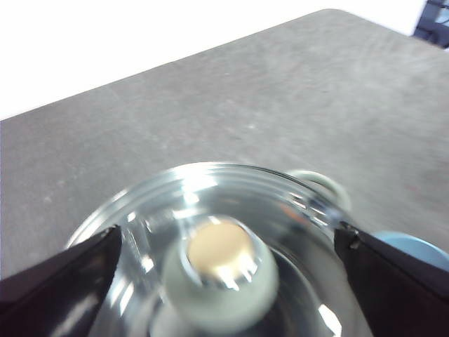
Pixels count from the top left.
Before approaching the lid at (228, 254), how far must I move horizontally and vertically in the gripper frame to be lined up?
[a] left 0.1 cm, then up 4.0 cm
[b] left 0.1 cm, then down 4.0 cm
[b]
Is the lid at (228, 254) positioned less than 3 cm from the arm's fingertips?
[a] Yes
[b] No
[b]
